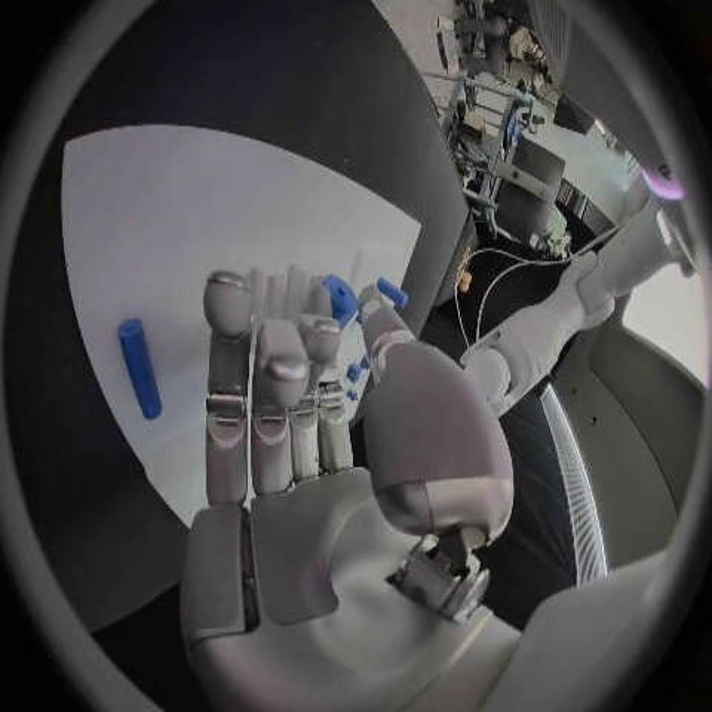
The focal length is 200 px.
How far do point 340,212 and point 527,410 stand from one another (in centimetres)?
272.0

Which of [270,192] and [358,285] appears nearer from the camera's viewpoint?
[270,192]

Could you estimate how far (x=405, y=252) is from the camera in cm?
29.0

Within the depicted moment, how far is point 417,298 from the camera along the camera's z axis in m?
0.470

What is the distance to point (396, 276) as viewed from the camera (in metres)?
0.304

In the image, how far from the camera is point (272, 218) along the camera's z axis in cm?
11.3

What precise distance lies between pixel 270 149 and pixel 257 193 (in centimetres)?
2.4

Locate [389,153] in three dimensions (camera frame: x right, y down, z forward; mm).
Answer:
(40, -166, 163)

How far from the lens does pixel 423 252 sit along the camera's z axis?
0.360 m

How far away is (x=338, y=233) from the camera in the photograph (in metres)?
0.165

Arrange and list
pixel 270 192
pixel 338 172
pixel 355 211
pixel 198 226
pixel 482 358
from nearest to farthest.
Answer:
1. pixel 198 226
2. pixel 270 192
3. pixel 338 172
4. pixel 355 211
5. pixel 482 358

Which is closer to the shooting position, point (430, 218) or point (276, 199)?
point (276, 199)

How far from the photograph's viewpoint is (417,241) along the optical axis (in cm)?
31.1

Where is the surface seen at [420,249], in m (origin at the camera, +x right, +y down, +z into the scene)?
(0.131, -0.158, 0.340)

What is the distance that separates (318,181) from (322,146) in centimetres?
2.2

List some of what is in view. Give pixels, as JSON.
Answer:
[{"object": "rod", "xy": [138, 367]}]

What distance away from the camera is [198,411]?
0.417ft

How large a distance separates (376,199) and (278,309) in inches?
5.23
